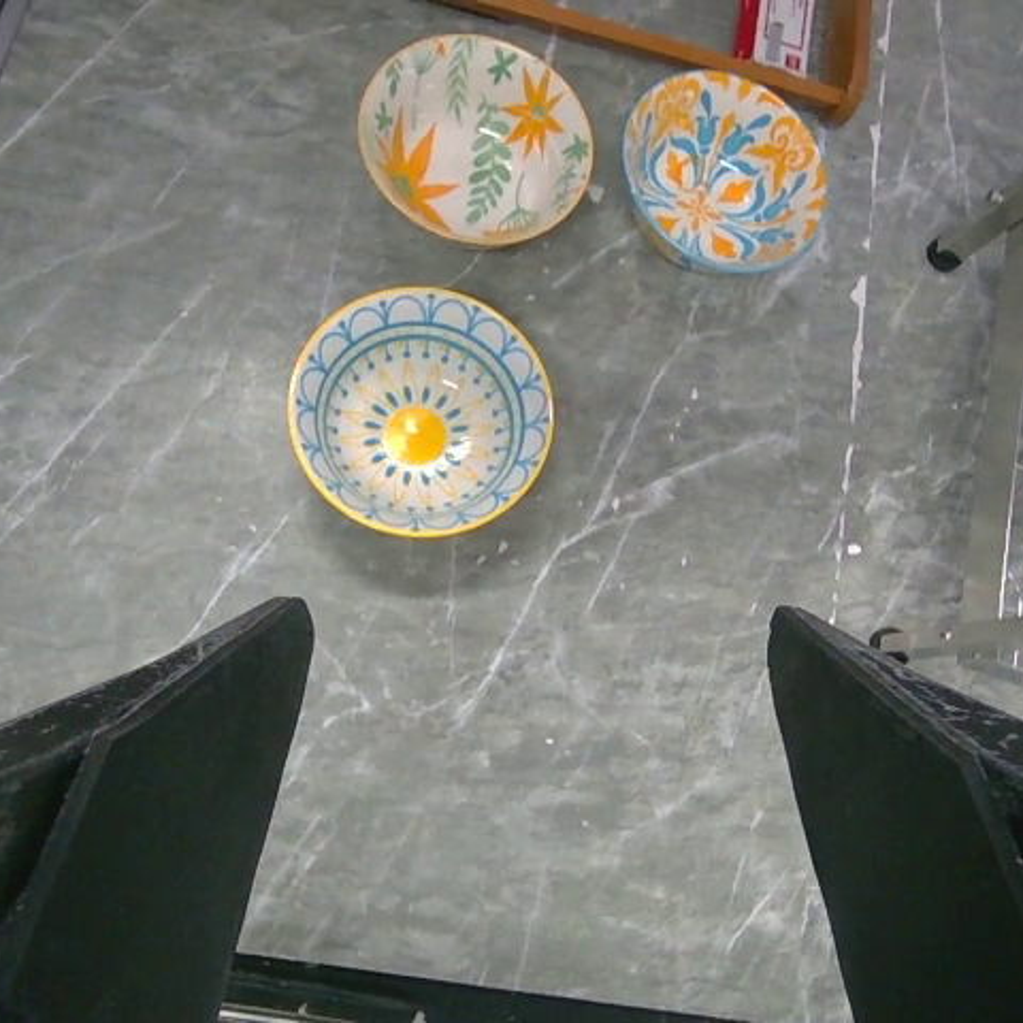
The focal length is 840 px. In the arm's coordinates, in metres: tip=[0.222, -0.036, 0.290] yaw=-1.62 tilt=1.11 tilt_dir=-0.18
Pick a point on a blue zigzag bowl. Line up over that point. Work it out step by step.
Blue zigzag bowl: pixel (420, 393)
Spot straight below the gripper: (419, 677)
Error right in the picture ≈ -0.005 m
Error up in the picture ≈ 0.146 m
Picture right, in the arm's axes = (cos(yaw), sin(yaw)) = (cos(-1.62), sin(-1.62)) = (-0.049, -0.999)
Picture up, in the arm's axes = (-sin(yaw), cos(yaw)) = (0.999, -0.049)
Move = error right × picture right + error up × picture up = -0.005 × (-0.049, -0.999) + 0.146 × (0.999, -0.049) = (0.146, -0.002) m
New position = tip + move = (0.222, -0.036) + (0.146, -0.002) = (0.368, -0.038) m
Distance to move = √(0.146² + (-0.002)²) = 0.146 m
Already lined up (within 0.02 m)? 0.146 ≥ 0.02, so no
